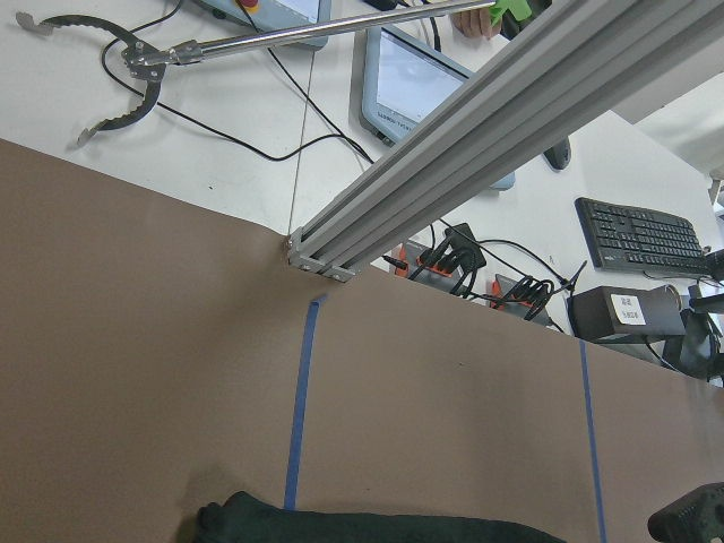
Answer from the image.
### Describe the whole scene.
A brown surface marked with strips of blue tape fills the lower part of the view, next to a white work surface with cables, a keyboard and some electronic devices. A grey metal beam crosses the view diagonally, and a metal rod with a dark, claw-like clamp extends across the upper left. Part of a hand and something bright green are visible at the top.

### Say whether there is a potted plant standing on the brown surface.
No, there is no potted plant on the brown surface.

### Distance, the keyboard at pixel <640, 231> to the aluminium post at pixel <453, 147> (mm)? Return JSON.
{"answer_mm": 919}

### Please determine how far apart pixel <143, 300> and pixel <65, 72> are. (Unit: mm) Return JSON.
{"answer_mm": 306}

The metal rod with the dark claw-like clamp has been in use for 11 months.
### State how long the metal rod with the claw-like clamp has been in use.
It has been in use for 11 months.

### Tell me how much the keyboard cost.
The photo doesn't show what the keyboard cost, so I can't tell.

